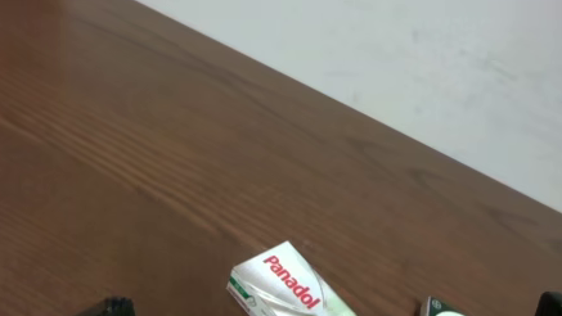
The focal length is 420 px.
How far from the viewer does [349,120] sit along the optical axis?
0.575 m

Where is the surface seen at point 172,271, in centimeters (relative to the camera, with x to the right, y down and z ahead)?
(-7.4, 7.9, 29.5)

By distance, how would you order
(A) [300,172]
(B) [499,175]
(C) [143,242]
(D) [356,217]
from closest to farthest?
1. (C) [143,242]
2. (D) [356,217]
3. (A) [300,172]
4. (B) [499,175]

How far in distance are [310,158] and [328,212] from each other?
8.6 cm

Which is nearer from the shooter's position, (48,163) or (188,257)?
(188,257)

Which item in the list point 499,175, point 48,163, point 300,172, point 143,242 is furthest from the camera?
point 499,175

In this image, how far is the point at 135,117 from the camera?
1.401 feet

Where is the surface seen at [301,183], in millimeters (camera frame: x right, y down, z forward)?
(22, 26, 423)

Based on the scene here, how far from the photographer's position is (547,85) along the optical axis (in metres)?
0.496

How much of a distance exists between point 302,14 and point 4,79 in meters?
0.352

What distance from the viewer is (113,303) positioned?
9.1cm

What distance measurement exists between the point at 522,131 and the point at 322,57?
11.54 inches

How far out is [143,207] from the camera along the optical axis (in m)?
0.336

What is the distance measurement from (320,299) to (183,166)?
186mm

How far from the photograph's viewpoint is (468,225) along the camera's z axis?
18.00 inches

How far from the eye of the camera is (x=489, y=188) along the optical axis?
0.547 meters

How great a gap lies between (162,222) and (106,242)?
0.140 feet

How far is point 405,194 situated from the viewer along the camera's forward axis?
1.537 ft

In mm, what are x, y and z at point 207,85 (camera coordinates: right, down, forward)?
(-88, -89, 528)

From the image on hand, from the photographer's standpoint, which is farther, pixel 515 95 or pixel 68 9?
pixel 68 9

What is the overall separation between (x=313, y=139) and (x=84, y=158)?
0.247 m

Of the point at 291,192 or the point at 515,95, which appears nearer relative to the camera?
the point at 291,192

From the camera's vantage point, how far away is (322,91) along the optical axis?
2.025 feet
